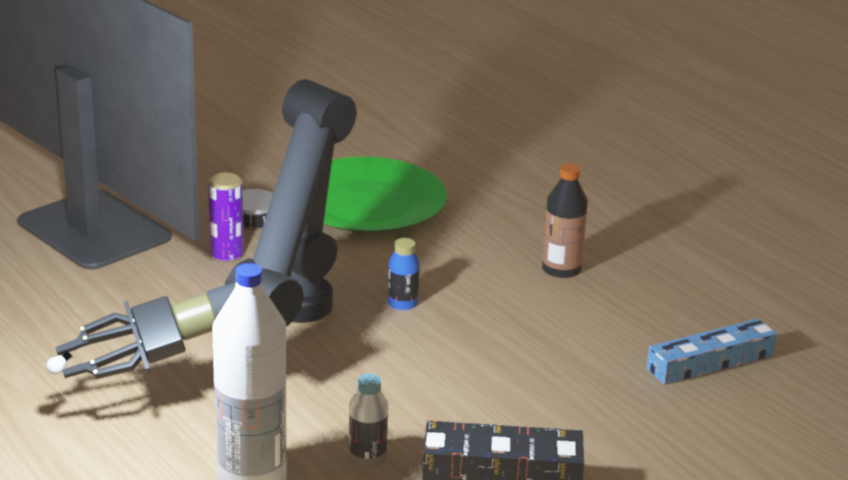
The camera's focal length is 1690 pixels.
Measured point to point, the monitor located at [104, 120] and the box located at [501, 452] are 3 feet apart.
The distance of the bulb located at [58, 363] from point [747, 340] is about 3 feet.
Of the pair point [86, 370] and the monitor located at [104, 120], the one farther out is the monitor located at [104, 120].
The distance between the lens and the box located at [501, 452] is 7 feet.
